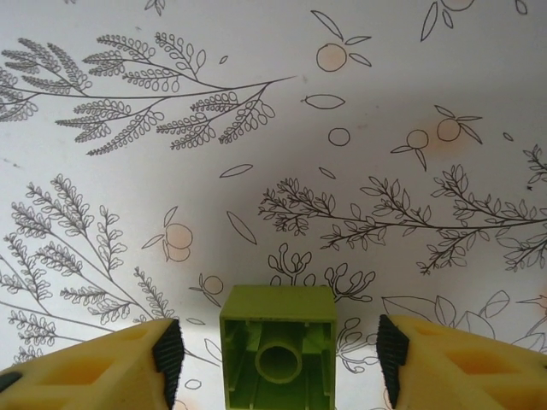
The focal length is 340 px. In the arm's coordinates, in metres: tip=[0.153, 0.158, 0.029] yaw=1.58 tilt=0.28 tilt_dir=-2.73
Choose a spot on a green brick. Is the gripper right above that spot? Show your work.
Green brick: at (278, 329)
Going straight down, the gripper lands at: (280, 331)
Offset right in the picture ≈ -0.001 m
Offset up in the picture ≈ -0.002 m
Picture right, in the arm's axes = (cos(yaw), sin(yaw)) = (cos(1.58), sin(1.58)) = (-0.009, 1.000)
Picture up, in the arm's axes = (-sin(yaw), cos(yaw)) = (-1.000, -0.009)
Move = offset right × picture right + offset up × picture up = -0.001 × (-0.009, 1.000) + (-0.002) × (-1.000, -0.009) = (0.002, -0.001) m
Target = tip + move = (0.153, 0.158) + (0.002, -0.001) = (0.155, 0.157) m
Length of the move = √(0.002² + (-0.001)²) = 0.002 m
Lined up (within 0.02 m)? 0.002 < 0.02, so yes
